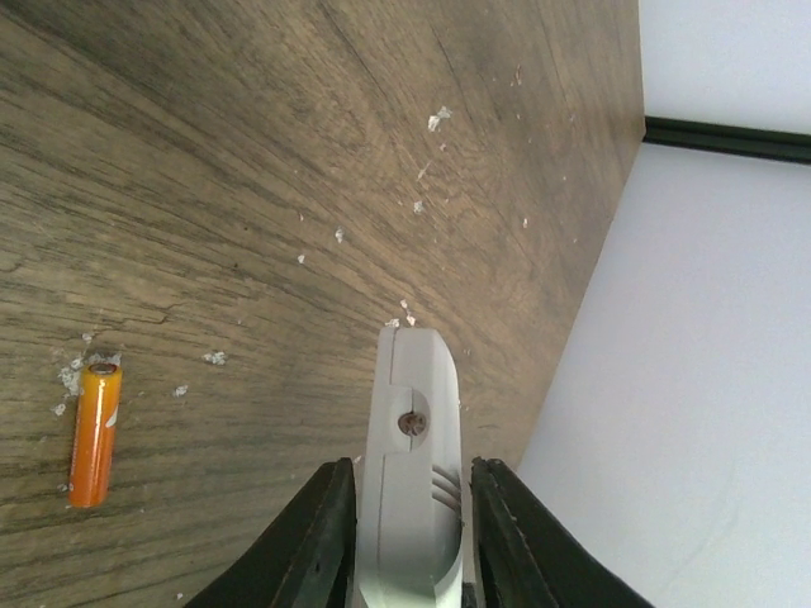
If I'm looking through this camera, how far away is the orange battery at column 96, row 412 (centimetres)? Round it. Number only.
14

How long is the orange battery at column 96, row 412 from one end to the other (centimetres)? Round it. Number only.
4

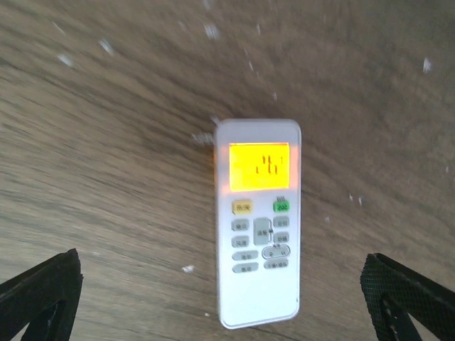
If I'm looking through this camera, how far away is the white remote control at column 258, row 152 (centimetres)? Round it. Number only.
17

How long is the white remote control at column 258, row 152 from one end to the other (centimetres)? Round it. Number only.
13

